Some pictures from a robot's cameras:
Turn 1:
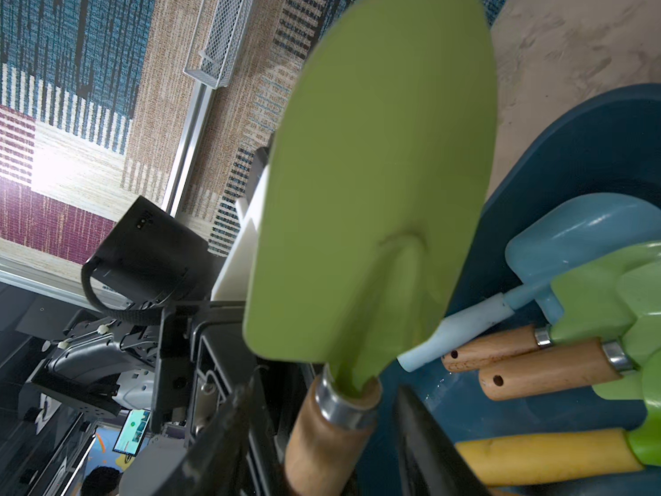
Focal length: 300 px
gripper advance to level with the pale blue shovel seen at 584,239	0.11 meters
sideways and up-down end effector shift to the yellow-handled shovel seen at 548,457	0.13 meters right; 0.10 meters down
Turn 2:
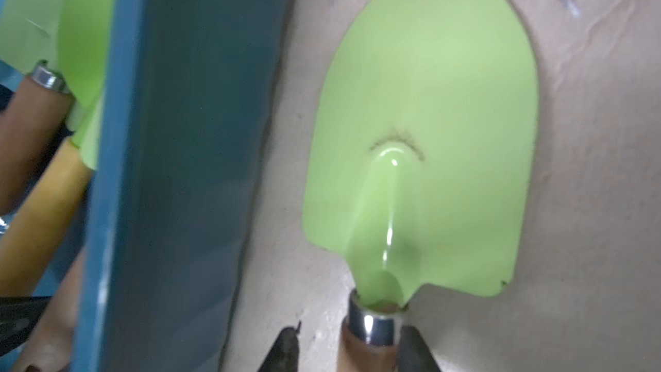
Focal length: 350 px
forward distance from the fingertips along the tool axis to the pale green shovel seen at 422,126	0.03 meters
